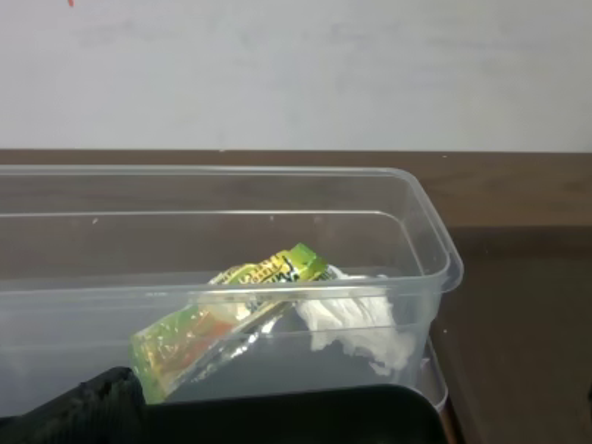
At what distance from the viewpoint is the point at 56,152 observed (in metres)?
0.613

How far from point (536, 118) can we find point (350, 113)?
252mm

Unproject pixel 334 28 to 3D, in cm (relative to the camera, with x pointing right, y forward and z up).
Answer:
(4.5, 54.7, 22.2)

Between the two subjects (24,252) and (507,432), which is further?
(24,252)

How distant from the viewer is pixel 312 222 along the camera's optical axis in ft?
1.156

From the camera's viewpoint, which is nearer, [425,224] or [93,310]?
[93,310]

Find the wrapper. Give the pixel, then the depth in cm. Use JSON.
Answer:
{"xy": [210, 325], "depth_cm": 24.3}

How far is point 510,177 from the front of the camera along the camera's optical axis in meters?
0.553

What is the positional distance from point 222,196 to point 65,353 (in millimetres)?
139

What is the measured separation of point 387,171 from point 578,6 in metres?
0.407

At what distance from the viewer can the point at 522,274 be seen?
1.261 ft

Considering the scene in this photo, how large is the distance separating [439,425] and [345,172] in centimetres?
17.4

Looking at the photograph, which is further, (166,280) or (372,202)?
(166,280)

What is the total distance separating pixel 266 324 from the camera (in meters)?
0.243

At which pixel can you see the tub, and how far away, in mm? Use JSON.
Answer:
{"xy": [437, 253], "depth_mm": 256}

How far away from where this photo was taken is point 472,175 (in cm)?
55.6

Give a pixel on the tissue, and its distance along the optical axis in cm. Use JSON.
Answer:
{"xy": [356, 319], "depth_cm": 24.6}

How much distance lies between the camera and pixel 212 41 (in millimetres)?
557

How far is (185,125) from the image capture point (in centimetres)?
60.6

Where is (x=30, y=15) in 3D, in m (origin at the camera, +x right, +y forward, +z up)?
(-0.277, 0.547, 0.218)
